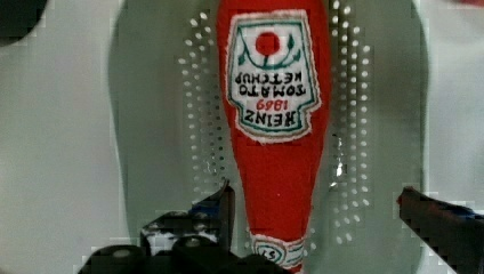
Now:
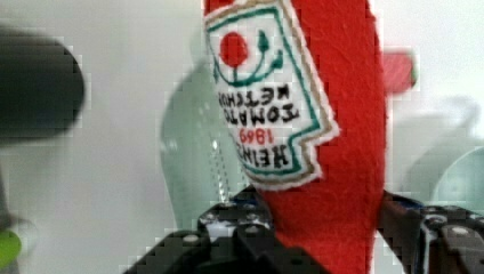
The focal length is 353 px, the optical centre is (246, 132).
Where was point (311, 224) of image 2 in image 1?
moved
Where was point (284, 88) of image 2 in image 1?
moved
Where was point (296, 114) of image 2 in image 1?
moved
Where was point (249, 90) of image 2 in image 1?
moved
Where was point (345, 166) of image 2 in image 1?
moved
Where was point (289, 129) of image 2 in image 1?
moved
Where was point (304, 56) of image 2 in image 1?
moved
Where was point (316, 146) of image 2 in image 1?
moved
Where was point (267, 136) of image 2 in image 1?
moved
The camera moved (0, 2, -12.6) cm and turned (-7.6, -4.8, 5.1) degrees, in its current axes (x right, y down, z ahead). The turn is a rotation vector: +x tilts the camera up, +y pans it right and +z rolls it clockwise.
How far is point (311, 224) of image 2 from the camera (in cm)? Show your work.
Same point in image 1: it moved, so can't triangulate
Depth ≈ 13.0 cm
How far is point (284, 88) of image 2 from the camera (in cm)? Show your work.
Same point in image 1: it moved, so can't triangulate
Depth ≈ 10.8 cm
